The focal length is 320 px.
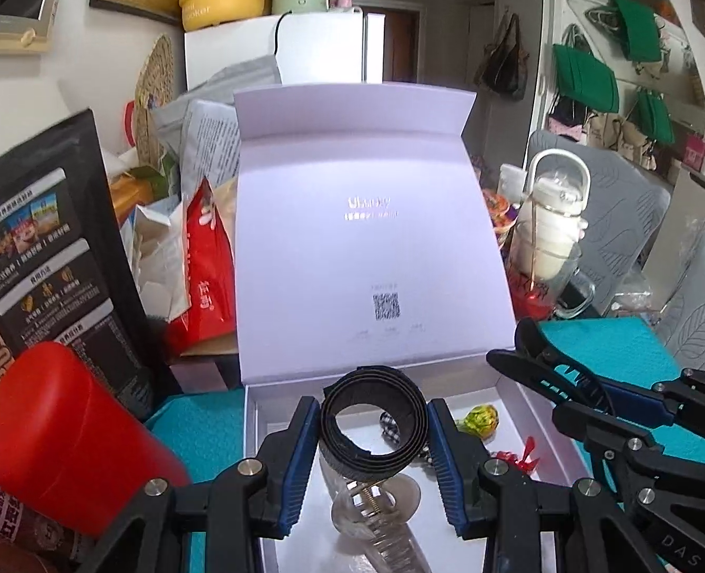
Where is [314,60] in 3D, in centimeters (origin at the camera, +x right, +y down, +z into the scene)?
(-10.2, -56.9, 66.1)

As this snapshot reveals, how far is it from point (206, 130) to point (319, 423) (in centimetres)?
36.7

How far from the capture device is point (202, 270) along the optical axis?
24.4 cm

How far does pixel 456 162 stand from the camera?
290 mm

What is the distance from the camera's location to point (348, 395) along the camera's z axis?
11.5 cm

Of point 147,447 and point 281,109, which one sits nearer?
point 147,447

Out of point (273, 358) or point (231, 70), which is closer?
point (273, 358)

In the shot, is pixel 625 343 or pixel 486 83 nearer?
pixel 625 343

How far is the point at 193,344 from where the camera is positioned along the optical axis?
23.3 centimetres

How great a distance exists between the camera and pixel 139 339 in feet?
0.706

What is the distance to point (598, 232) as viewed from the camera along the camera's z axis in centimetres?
55.0

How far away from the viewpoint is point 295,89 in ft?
0.791

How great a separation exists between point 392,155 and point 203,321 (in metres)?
0.218

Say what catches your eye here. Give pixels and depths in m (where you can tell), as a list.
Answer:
- rolled black strap [373,422]: 0.246 m
- black snack bag [45,259]
- open white box [544,428]: 0.199 m
- red canister [65,438]
- red wrapped sweet [528,464]
- yellow-green sweet [481,418]: 0.223 m

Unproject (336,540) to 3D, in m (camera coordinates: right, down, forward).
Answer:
(-0.013, 0.171, 0.169)

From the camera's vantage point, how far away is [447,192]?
0.909 feet

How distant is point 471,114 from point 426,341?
8.871ft

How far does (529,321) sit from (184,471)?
25.9 cm
